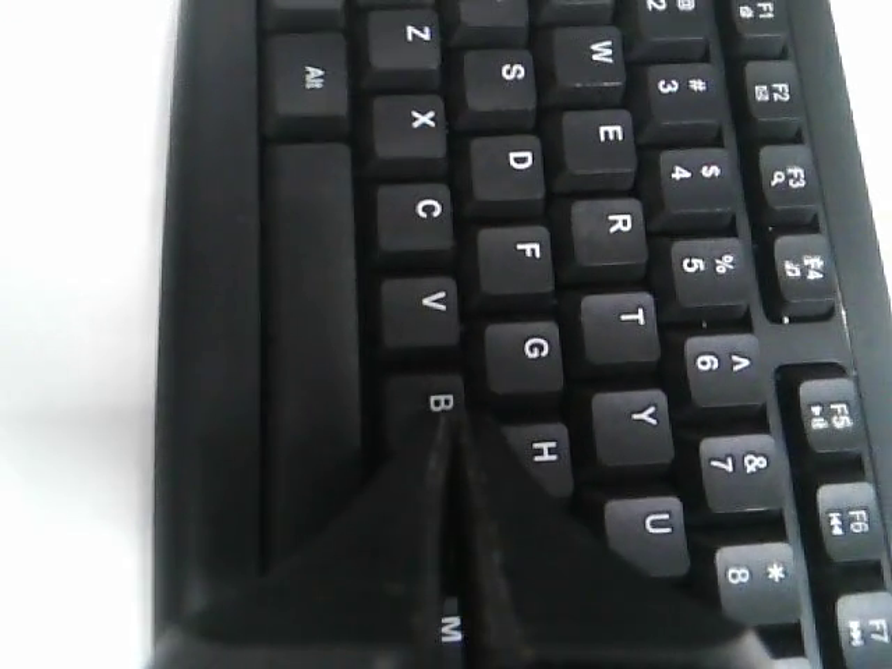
By my estimate, the keyboard near (577, 222) is 5.3 inches from the camera.
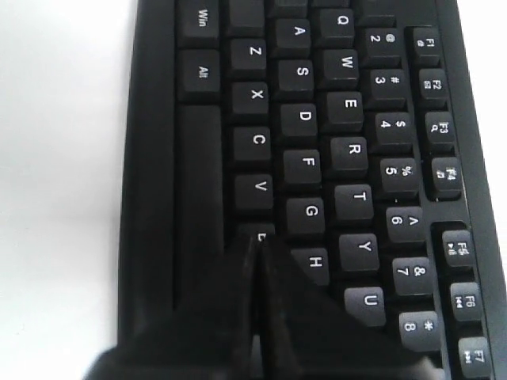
By my estimate, the keyboard near (312, 123) is 6.1 inches from the camera.
